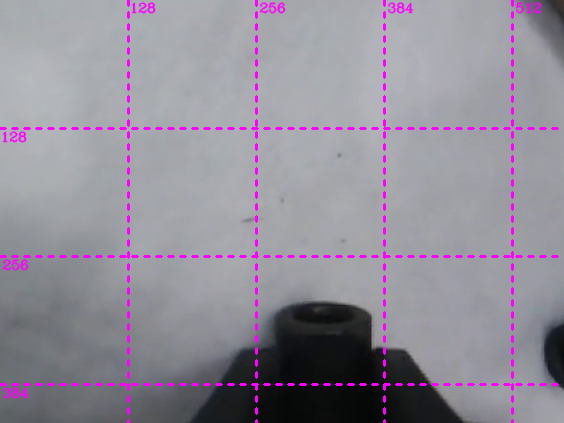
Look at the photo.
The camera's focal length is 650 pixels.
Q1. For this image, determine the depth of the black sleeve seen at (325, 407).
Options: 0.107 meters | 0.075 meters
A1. 0.107 meters

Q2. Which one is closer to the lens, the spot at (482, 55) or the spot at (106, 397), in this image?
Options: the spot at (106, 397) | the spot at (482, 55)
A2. the spot at (106, 397)

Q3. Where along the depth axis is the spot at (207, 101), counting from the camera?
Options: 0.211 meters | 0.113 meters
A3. 0.113 meters

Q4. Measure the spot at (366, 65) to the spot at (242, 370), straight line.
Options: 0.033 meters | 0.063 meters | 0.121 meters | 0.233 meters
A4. 0.063 meters

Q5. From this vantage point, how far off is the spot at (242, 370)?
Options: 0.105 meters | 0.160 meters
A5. 0.105 meters

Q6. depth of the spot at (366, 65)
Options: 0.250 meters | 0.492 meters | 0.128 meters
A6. 0.128 meters

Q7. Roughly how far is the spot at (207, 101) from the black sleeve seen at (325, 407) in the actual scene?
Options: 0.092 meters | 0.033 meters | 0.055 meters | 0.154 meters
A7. 0.055 meters

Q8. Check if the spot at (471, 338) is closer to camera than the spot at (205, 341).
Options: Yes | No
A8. No

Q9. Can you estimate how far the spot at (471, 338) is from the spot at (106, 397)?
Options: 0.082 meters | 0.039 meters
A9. 0.082 meters

